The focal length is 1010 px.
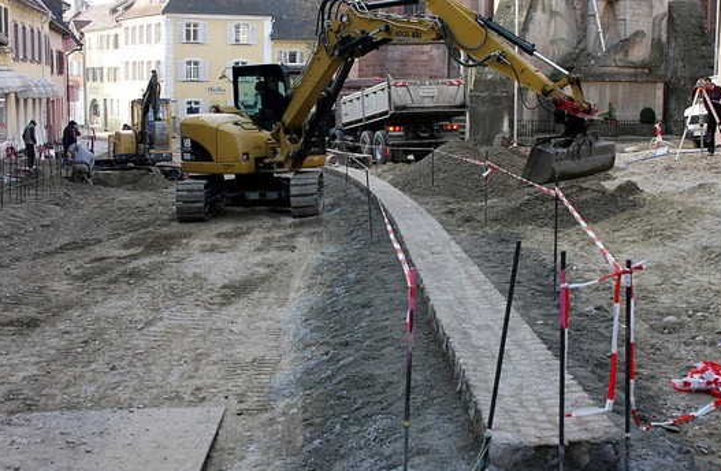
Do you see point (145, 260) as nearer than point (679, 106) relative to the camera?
Yes

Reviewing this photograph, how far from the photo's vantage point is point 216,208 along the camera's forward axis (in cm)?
1905

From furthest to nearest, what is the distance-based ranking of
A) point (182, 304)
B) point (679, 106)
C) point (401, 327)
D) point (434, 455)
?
point (679, 106) → point (182, 304) → point (401, 327) → point (434, 455)

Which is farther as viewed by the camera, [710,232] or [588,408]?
[710,232]

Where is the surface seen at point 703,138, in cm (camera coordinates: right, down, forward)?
(737, -207, 2180)

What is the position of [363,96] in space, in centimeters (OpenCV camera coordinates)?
(8, -428, 3113)

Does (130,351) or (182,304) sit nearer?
(130,351)

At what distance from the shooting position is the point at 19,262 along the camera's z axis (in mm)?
14175

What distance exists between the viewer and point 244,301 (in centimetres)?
1160

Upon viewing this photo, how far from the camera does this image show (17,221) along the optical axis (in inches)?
723

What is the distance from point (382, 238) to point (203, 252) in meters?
2.71

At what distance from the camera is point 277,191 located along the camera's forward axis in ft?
61.1

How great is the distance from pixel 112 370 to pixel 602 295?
468cm

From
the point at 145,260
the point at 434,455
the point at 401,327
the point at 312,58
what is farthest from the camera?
the point at 312,58

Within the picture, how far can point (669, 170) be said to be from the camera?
764 inches

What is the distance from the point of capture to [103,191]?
83.6ft

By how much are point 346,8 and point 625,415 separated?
12.0m

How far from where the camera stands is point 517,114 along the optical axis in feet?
105

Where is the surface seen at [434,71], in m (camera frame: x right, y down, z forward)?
(3.05, -6.75, 41.70)

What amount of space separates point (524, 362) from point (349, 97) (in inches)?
1052

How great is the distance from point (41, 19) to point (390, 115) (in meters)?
24.6

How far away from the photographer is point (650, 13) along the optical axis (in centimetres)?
3472

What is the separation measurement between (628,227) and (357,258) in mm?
3653
